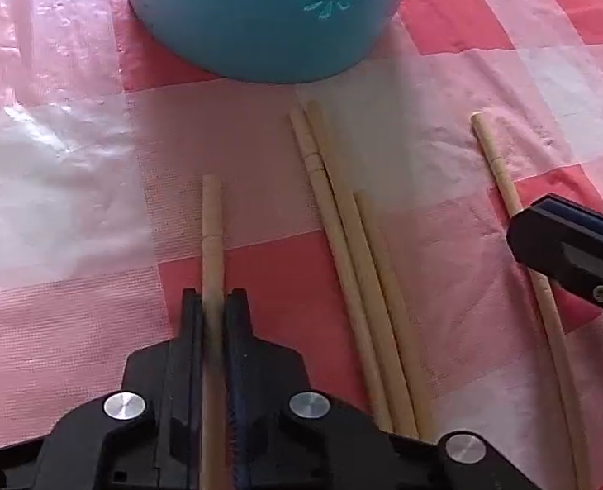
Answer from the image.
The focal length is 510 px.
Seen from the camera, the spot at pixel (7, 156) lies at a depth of 12.8cm.
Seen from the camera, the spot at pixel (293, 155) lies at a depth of 15.2cm.
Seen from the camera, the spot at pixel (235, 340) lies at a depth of 10.0cm.
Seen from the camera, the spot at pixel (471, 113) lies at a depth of 17.6cm.
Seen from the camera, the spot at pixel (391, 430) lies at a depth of 13.0cm.
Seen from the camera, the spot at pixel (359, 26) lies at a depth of 14.2cm.
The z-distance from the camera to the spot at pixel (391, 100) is 16.9cm.
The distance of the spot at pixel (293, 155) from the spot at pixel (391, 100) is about 4.4cm.
